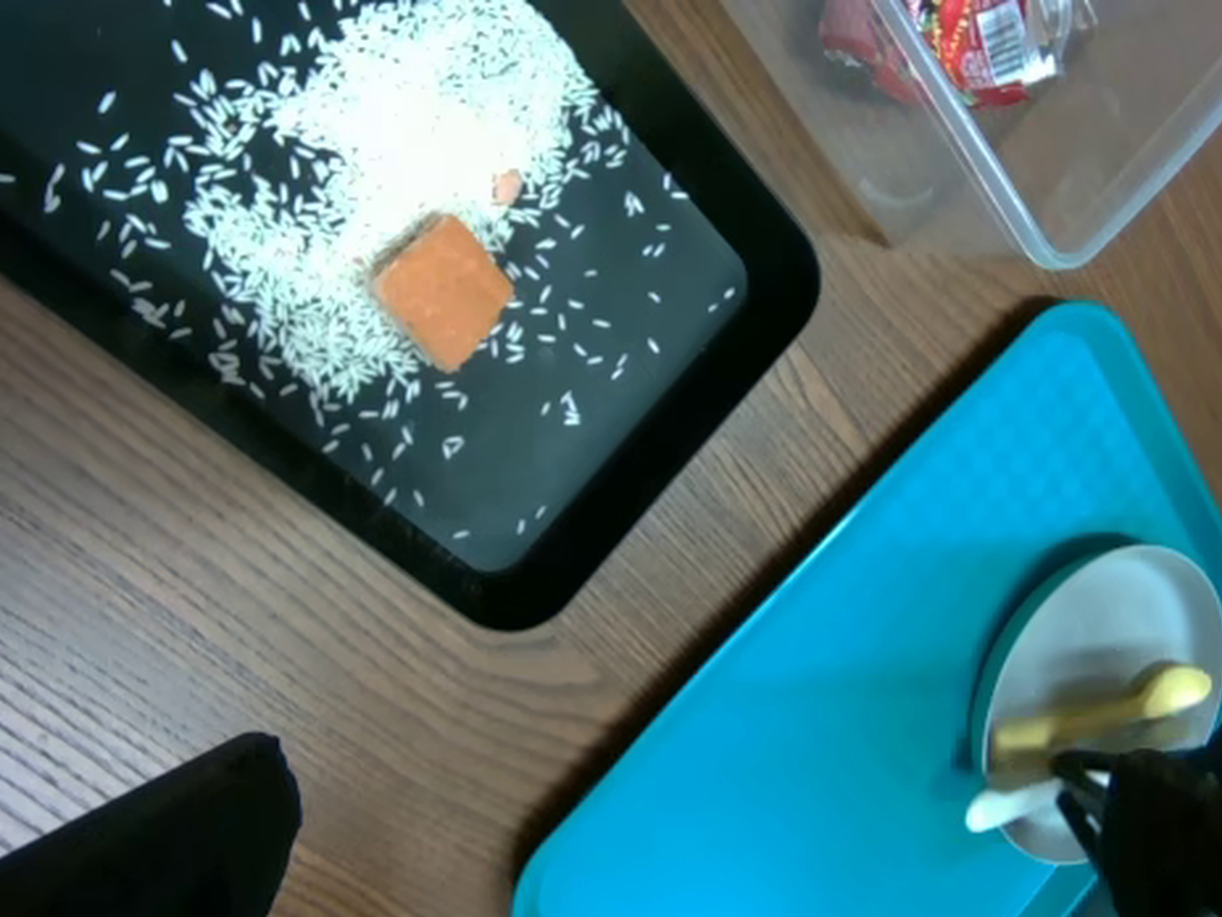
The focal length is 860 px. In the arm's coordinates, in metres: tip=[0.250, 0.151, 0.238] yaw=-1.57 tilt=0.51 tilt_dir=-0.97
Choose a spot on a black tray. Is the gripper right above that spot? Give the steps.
Black tray: at (506, 570)
Where the gripper would land: (420, 457)
Offset right in the image ≈ 0.031 m
Offset up in the image ≈ -0.047 m
Image right, in the arm's axes = (cos(yaw), sin(yaw)) = (cos(-1.57), sin(-1.57)) = (0.001, -1.000)
Image up, in the arm's axes = (-sin(yaw), cos(yaw)) = (1.000, 0.001)
Move = offset right × image right + offset up × image up = 0.031 × (0.001, -1.000) + (-0.047) × (1.000, 0.001) = (-0.047, -0.031) m
New position = tip + move = (0.250, 0.151) + (-0.047, -0.031) = (0.203, 0.120) m
Length of the move = √((-0.047)² + (-0.031)²) = 0.056 m
Lined up (within 0.02 m)? 0.056 ≥ 0.02, so no
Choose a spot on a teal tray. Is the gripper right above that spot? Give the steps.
Teal tray: at (765, 831)
Where the gripper would land: (420, 457)
Offset right in the image ≈ 0.151 m
Offset up in the image ≈ -0.190 m
Image right, in the arm's axes = (cos(yaw), sin(yaw)) = (cos(-1.57), sin(-1.57)) = (0.001, -1.000)
Image up, in the arm's axes = (-sin(yaw), cos(yaw)) = (1.000, 0.001)
Move = offset right × image right + offset up × image up = 0.151 × (0.001, -1.000) + (-0.190) × (1.000, 0.001) = (-0.190, -0.151) m
New position = tip + move = (0.250, 0.151) + (-0.190, -0.151) = (0.060, 0.000) m
Length of the move = √((-0.190)² + (-0.151)²) = 0.243 m
Lined up (within 0.02 m)? 0.243 ≥ 0.02, so no
